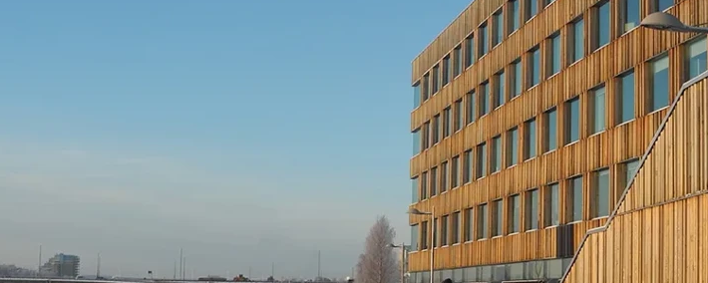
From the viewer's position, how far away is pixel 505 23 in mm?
49890

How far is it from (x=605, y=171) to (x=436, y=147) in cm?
2494

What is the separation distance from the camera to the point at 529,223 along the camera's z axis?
4526 centimetres

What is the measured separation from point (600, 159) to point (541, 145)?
6.12 meters

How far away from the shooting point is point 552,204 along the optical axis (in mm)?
42530

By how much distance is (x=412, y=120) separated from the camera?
6959cm

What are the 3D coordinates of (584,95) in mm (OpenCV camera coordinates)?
(8484, -1699, 39565)

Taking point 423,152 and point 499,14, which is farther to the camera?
point 423,152

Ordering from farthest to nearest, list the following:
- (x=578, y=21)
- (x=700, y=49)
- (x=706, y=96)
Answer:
(x=578, y=21), (x=700, y=49), (x=706, y=96)

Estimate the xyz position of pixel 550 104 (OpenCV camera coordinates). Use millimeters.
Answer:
(7844, -1484, 42886)

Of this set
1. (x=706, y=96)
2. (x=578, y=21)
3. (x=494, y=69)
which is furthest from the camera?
(x=494, y=69)

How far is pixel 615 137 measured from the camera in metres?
36.4

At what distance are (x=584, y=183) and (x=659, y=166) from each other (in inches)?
764

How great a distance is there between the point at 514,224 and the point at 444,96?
1474 centimetres

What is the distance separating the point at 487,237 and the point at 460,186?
19.3ft

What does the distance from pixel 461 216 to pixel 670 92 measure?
2445 centimetres

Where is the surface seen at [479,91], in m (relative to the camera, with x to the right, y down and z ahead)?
(6.26, -2.51, 53.87)

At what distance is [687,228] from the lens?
18217 mm

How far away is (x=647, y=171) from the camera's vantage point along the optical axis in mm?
20362

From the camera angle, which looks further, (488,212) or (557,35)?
(488,212)

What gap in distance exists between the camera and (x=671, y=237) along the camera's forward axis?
18.9 metres

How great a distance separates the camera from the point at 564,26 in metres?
41.9

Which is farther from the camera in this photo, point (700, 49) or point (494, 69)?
point (494, 69)
